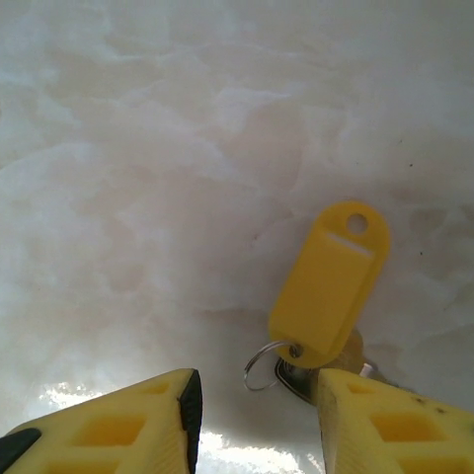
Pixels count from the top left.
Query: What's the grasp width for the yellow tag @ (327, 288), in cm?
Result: Looks like 2.1 centimeters.
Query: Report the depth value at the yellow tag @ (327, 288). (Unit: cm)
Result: That's 10.5 centimeters.
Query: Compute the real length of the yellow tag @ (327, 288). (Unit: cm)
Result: Probably 4.9 centimeters.
